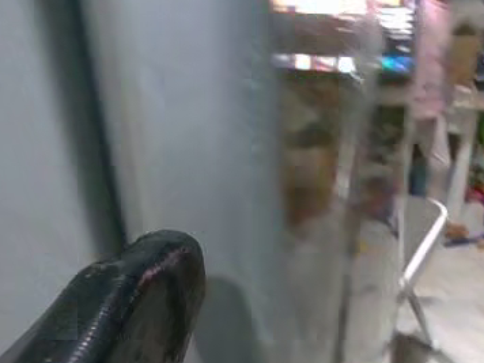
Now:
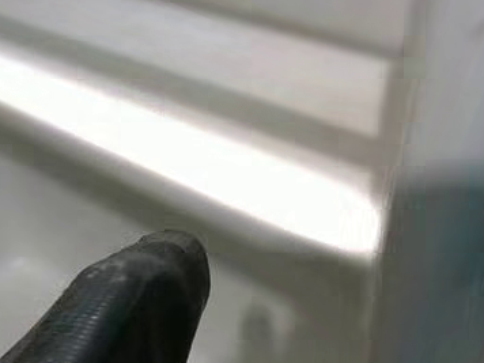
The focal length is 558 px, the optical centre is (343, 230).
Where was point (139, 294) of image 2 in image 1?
on the gripper
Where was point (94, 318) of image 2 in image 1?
on the gripper
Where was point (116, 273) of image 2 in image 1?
on the gripper
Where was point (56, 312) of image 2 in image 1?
on the gripper
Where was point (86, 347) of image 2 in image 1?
on the gripper
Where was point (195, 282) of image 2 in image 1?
on the gripper
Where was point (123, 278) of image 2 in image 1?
on the gripper
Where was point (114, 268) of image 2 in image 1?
on the gripper
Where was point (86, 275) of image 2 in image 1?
on the gripper
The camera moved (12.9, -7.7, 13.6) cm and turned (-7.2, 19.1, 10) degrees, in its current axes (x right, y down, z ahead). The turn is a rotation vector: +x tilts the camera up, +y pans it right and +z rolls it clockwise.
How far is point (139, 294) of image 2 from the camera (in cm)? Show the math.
Same point in image 1: it moves with the camera, so can't triangulate
Estimated depth: about 7.2 cm
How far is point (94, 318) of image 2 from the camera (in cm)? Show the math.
Same point in image 1: it moves with the camera, so can't triangulate
Estimated depth: about 6.5 cm
